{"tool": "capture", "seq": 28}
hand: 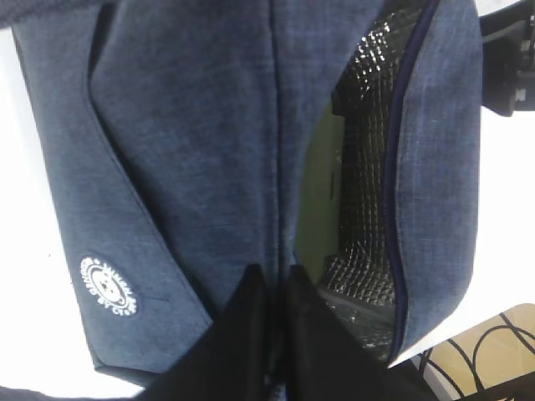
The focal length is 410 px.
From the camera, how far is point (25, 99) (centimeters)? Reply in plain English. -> 28.3 cm from the camera.
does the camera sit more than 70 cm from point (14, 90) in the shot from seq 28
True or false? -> false
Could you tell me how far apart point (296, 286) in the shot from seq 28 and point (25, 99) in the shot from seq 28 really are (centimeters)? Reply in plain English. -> Roughly 26.5 cm.
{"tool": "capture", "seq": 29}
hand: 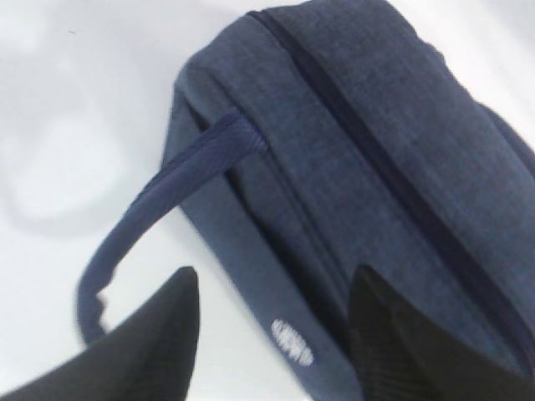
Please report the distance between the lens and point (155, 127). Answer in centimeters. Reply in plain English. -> Approximately 36.0 cm.
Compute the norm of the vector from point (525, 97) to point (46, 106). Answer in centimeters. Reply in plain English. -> Straight line: 48.3 cm.
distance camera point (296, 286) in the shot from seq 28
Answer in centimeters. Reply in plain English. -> It's about 10.0 cm away.
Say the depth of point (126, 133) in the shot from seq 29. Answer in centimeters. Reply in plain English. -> Looks like 35.4 cm.
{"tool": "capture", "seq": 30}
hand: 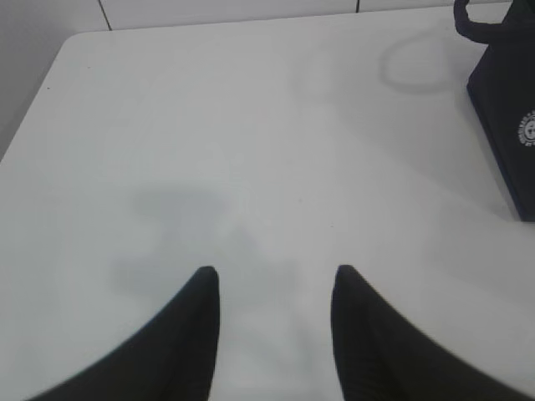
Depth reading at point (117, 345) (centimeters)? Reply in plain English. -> Approximately 37.1 cm.
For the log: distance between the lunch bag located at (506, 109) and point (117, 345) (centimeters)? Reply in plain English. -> My estimate is 45.1 cm.
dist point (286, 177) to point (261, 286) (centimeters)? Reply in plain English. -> My estimate is 14.0 cm.
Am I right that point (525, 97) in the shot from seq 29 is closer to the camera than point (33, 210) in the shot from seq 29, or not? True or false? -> false
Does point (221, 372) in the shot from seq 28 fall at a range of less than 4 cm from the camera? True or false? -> false
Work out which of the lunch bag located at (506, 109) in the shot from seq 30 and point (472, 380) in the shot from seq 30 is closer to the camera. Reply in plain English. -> Point (472, 380) in the shot from seq 30 is in front.
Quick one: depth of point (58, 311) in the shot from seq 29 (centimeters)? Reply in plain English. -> That's 31.4 cm.
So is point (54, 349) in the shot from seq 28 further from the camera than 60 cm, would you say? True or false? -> false
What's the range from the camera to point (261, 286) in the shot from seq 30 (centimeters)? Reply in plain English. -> Roughly 39.6 cm from the viewpoint.
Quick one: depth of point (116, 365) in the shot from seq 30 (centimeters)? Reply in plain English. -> 7.1 cm.
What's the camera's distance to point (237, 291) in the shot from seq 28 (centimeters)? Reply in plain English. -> Its depth is about 10.0 cm.
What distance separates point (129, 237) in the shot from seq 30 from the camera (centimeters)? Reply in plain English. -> 44.4 cm.
